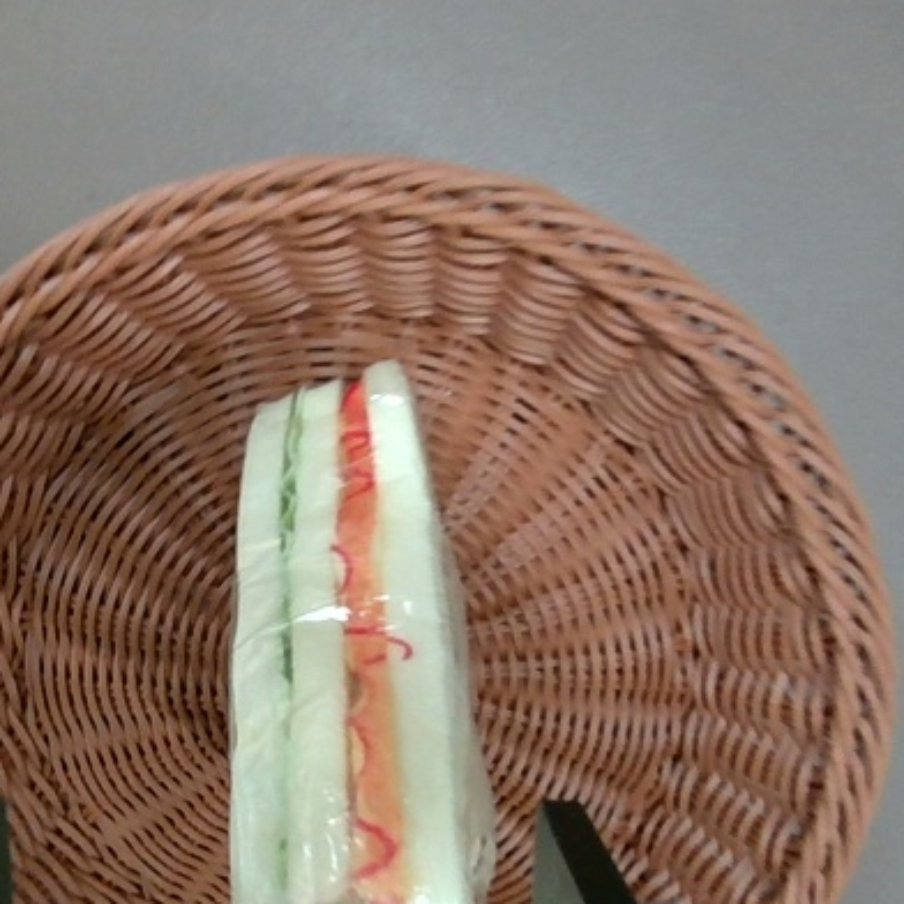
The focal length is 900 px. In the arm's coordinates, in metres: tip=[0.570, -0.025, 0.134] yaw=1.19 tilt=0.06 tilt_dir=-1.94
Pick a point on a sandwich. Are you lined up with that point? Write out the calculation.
Sandwich: at (351, 699)
Where the gripper would land: (295, 751)
Error right in the picture ~ 0.012 m
Error up in the picture ~ 0.009 m
Picture right, in the arm's axes = (cos(yaw), sin(yaw)) = (cos(1.19), sin(1.19)) = (0.372, 0.928)
Picture up, in the arm's axes = (-sin(yaw), cos(yaw)) = (-0.928, 0.372)
Move = error right * picture right + error up * picture up = 0.012 * (0.372, 0.928) + 0.009 * (-0.928, 0.372) = (-0.004, 0.014) m
Target = tip + move = (0.570, -0.025) + (-0.004, 0.014) = (0.566, -0.011) m
Length of the move = sqrt((-0.004)**2 + 0.014**2) = 0.015 m
Lined up (within 0.02 m)? 0.015 < 0.02, so yes
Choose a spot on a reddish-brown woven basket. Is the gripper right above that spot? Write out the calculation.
Reddish-brown woven basket: at (63, 377)
Where the gripper would land: (295, 751)
Error right in the picture ~ -0.074 m
Error up in the picture ~ 0.079 m
Picture right, in the arm's axes = (cos(yaw), sin(yaw)) = (cos(1.19), sin(1.19)) = (0.372, 0.928)
Picture up, in the arm's axes = (-sin(yaw), cos(yaw)) = (-0.928, 0.372)
Move = error right * picture right + error up * picture up = -0.074 * (0.372, 0.928) + 0.079 * (-0.928, 0.372) = (-0.101, -0.039) m
Target = tip + move = (0.570, -0.025) + (-0.101, -0.039) = (0.469, -0.064) m
Length of the move = sqrt((-0.101)**2 + (-0.039)**2) = 0.108 m
Lined up (within 0.02 m)? 0.108 >= 0.02, so no
